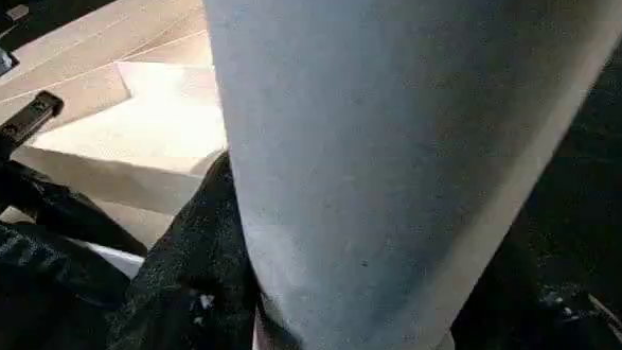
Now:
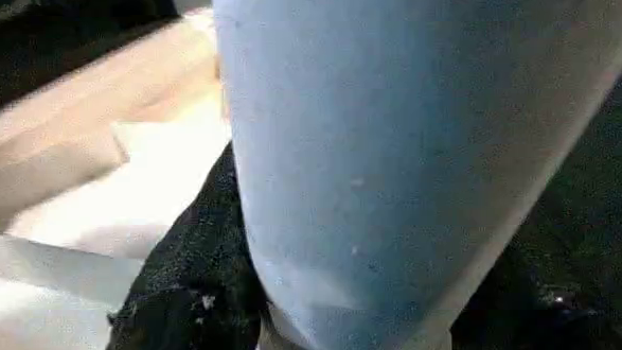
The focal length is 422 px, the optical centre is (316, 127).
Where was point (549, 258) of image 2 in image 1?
on the gripper
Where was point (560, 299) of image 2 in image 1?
on the gripper
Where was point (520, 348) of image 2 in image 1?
on the gripper
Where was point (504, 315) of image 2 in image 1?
on the gripper
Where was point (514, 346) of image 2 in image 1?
on the gripper
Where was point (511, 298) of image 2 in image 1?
on the gripper
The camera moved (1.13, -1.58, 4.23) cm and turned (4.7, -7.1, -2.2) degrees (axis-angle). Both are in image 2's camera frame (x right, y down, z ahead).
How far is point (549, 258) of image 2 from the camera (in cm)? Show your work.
Match in image 1: it moves with the camera, so can't triangulate
Estimated depth ≈ 7.2 cm
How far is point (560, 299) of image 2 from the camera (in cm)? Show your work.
Match in image 1: it moves with the camera, so can't triangulate
Estimated depth ≈ 6.5 cm
